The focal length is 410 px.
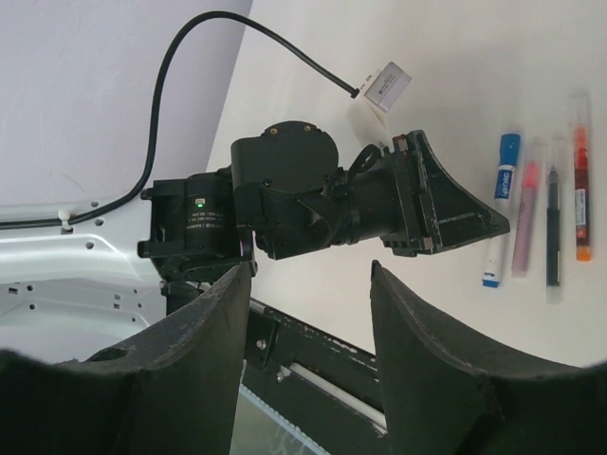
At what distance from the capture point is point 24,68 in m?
0.682

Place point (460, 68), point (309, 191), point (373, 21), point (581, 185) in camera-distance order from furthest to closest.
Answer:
1. point (373, 21)
2. point (460, 68)
3. point (581, 185)
4. point (309, 191)

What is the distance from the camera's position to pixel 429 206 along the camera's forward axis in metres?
0.321

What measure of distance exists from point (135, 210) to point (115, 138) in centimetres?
55.5

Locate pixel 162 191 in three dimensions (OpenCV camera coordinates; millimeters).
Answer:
(-105, -27, 309)

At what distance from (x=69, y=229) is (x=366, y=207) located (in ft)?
0.720

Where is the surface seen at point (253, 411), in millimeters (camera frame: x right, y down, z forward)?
(-69, 255, 565)

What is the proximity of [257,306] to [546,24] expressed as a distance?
49.1 cm

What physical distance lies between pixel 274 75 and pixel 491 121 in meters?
0.433

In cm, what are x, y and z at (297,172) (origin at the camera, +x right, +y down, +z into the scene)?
(-0.4, -3.4, 25.3)

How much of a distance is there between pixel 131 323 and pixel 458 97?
447 mm

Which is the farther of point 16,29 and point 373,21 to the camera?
point 16,29

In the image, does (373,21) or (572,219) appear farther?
(373,21)

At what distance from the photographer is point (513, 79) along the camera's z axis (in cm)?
39.3

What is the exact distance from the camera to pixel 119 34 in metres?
0.762

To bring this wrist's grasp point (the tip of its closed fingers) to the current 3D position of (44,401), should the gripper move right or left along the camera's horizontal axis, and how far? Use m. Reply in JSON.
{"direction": "left", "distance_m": 0.028}

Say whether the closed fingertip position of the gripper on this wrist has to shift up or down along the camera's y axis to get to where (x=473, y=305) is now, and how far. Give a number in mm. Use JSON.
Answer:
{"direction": "down", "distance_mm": 56}

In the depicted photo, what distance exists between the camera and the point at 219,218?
0.991 ft

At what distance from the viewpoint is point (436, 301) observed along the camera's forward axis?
40.5cm

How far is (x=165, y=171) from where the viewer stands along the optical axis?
2.792 ft

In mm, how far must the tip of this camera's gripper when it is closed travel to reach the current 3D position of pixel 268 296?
461

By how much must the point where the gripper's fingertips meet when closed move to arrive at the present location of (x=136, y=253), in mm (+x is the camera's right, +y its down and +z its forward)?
(-123, 2, 147)

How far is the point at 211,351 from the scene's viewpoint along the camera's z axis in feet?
0.294

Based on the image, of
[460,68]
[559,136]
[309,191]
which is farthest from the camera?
[460,68]

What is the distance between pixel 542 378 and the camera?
0.137 feet

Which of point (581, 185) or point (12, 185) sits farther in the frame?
point (12, 185)

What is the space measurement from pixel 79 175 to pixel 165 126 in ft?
0.624
